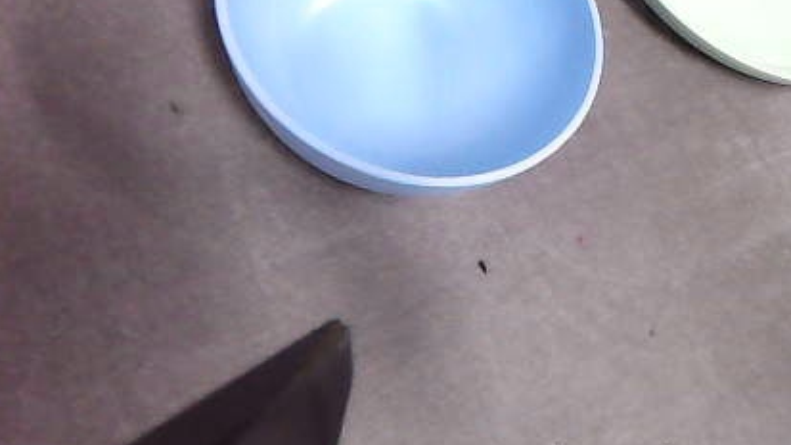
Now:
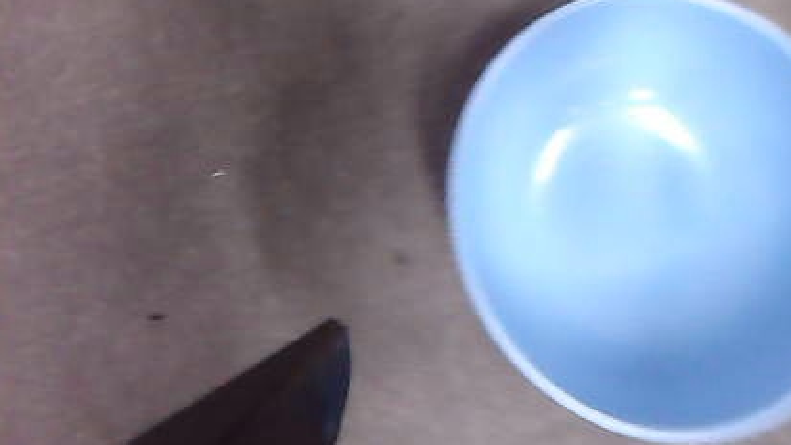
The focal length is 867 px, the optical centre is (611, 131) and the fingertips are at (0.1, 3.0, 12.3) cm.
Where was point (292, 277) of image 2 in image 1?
[65, 123]
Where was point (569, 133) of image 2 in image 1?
out of view
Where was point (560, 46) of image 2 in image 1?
out of view
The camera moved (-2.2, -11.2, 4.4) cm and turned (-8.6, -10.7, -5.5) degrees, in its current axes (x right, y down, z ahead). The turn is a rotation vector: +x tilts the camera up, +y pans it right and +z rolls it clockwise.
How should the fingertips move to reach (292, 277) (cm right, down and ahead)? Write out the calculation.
In image 1: (65, 123)
Lens distortion: small
Corrected for the turn = (65, 123) rotated by (8.6, 10.7, 5.5) degrees = (272, -43)
Parallax in y = -43 − 277 = -320 px
Pixels from centre = -43 − 131 = -174 px
Depth = (focal length × move down − pixels from centre × move ahead) ÷ parallax = (867 × (-11.2) − (-174) × 4.4) ÷ (-320) = (-9710.4 − (-765.6)) ÷ (-320) = -8944.8 ÷ (-320) = 28.0 cm
Right of the camera = (x − centre x) × depth ÷ focal length = (292 − 611) × 28.0 ÷ 867 = -10.3 cm
Down from the camera = (y − centre y) × depth ÷ focal length = (277 − 131) × 28.0 ÷ 867 = 4.7 cm
From the fingertips = (right, down, depth) − fingertips = (-10.3, 4.7, 28.0) − (0.1, 3.0, 12.3) = (-10.4, 1.7, 15.7) cm
Between the fingers? no
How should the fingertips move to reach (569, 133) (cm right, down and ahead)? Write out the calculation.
In image 1: out of view, so can't triangulate
Depth by eye ≈ 30.4 cm
Right of the camera = (x − centre x) × depth ÷ focal length = (569 − 611) × 30.4 ÷ 867 = -1.5 cm
Down from the camera = (y − centre y) × depth ÷ focal length = (133 − 131) × 30.4 ÷ 867 = 0.1 cm
From the fingertips = (right, down, depth) − fingertips = (-1.5, 0.1, 30.4) − (0.1, 3.0, 12.3) = (-1.6, -2.9, 18.1) cm
Between the fingers? no
